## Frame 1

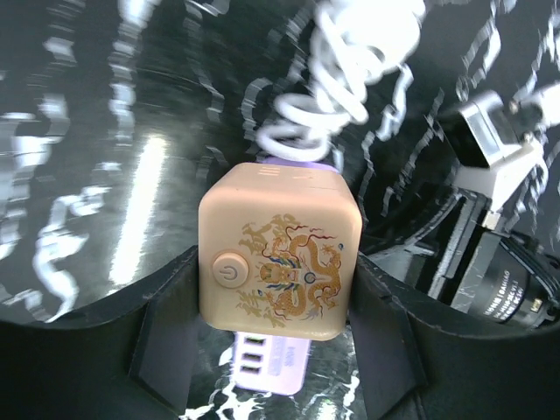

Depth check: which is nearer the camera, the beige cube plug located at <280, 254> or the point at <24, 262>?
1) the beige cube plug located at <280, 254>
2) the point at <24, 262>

1

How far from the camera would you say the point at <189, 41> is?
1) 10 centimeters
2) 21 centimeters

2

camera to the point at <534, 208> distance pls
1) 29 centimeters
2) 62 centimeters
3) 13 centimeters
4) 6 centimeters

1

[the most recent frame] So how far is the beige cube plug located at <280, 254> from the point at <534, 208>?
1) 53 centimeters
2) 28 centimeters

2

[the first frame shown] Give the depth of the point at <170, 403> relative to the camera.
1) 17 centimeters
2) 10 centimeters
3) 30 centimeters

2

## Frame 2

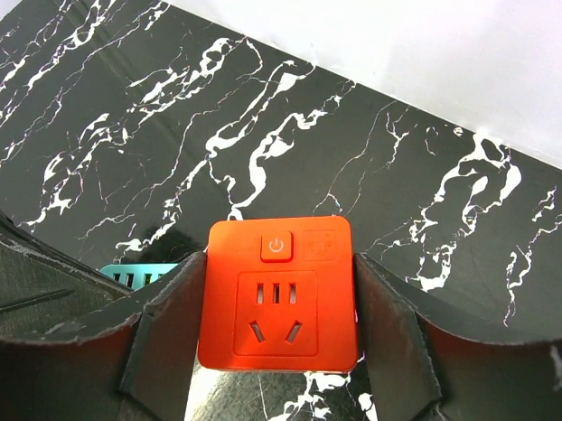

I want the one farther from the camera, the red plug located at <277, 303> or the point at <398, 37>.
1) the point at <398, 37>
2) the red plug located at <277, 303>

1

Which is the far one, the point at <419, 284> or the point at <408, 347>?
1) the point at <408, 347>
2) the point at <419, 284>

2

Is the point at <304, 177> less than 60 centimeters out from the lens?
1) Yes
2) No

1

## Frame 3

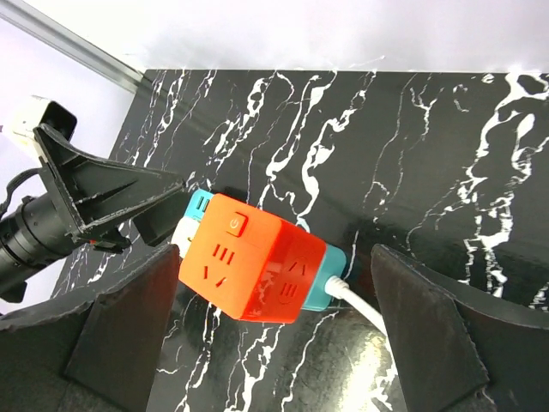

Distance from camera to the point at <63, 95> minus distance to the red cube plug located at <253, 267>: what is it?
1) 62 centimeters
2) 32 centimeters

2

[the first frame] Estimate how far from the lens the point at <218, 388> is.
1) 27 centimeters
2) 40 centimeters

1

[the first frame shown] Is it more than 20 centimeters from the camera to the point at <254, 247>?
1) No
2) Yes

1

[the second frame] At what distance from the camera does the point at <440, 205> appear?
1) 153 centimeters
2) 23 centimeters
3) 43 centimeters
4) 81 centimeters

2

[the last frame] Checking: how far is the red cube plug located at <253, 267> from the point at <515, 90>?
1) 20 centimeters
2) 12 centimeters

1

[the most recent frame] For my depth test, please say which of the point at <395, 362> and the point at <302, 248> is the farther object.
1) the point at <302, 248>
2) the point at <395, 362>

1

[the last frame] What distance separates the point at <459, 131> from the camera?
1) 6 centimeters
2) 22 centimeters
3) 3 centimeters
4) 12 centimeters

2

